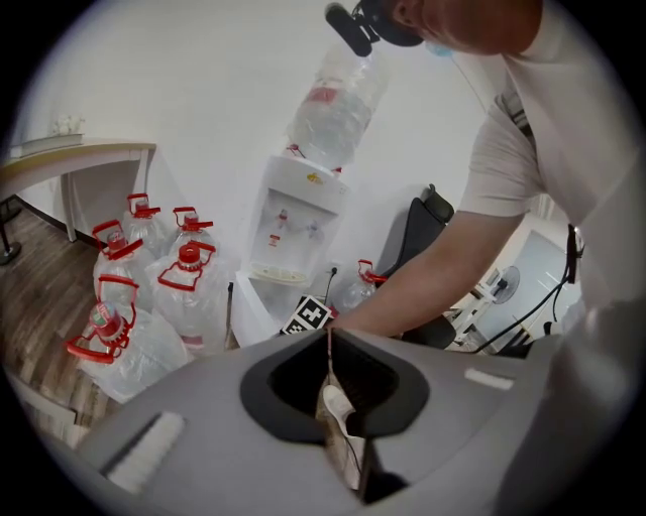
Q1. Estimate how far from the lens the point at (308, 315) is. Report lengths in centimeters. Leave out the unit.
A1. 31.9

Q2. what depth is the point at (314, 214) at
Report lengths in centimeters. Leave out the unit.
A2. 50.8

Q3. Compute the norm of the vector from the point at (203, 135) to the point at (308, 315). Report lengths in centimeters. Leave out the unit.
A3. 83.6

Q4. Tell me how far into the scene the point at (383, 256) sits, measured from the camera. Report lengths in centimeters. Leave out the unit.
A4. 106.4

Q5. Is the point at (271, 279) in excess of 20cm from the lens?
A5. Yes

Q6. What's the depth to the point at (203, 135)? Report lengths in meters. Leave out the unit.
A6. 0.453

